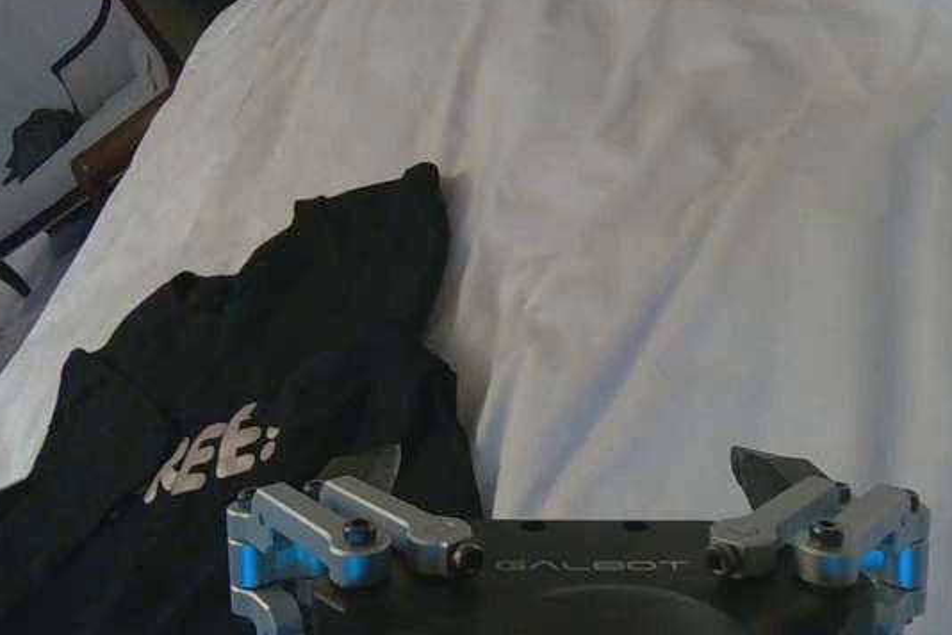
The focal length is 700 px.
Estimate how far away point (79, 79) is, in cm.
346.9
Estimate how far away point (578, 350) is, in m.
0.355
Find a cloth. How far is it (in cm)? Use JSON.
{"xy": [762, 209], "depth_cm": 34.2}
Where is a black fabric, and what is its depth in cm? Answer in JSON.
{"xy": [49, 129], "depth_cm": 346.3}
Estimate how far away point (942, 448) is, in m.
0.238
